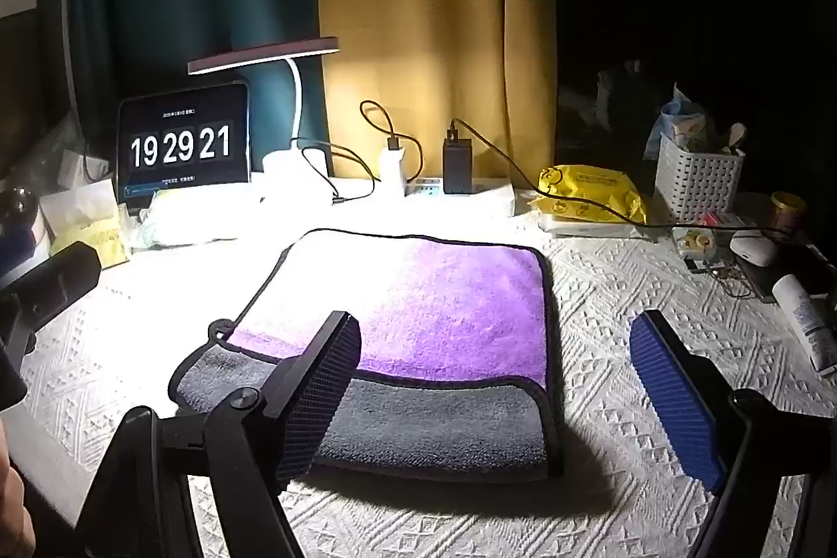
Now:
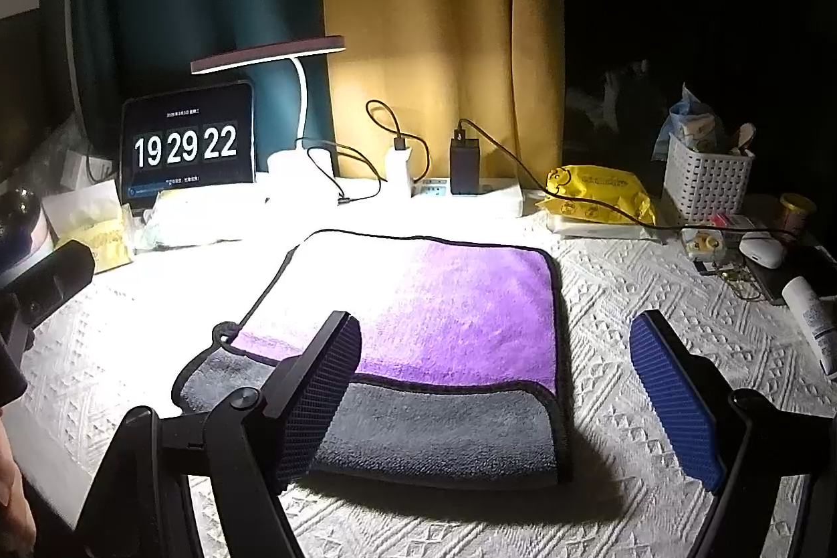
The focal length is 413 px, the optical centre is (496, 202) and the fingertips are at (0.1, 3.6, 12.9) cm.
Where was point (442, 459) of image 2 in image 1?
[433, 452]
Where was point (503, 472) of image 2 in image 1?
[494, 465]
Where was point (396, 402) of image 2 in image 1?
[388, 396]
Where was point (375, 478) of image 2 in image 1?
[368, 470]
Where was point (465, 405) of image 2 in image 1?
[457, 400]
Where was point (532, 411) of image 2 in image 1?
[523, 405]
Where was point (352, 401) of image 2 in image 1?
[346, 396]
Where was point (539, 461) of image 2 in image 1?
[530, 454]
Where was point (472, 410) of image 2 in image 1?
[464, 404]
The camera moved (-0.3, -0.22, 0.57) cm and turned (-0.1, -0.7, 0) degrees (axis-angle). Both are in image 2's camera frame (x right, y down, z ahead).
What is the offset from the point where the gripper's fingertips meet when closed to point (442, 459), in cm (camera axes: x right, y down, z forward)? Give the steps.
Same point in image 1: (433, 452)
Lens distortion: too large to triangulate
Depth by eye ~ 21.7 cm
Right of the camera ~ -3.3 cm
Down from the camera ~ 15.8 cm
From the fingertips = (right, down, depth) - fingertips = (-3.3, 15.8, 21.7) - (0.1, 3.6, 12.9) = (-3.4, 12.2, 8.8) cm
Is that point where the fingertips would close? no
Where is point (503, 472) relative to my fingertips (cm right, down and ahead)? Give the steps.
Same point in image 1: (494, 465)
Lens distortion: too large to triangulate
Depth by eye ~ 21.1 cm
Right of the camera ~ 0.5 cm
Down from the camera ~ 16.3 cm
From the fingertips = (right, down, depth) - fingertips = (0.5, 16.3, 21.1) - (0.1, 3.6, 12.9) = (0.4, 12.7, 8.2) cm
Is that point where the fingertips would close? no
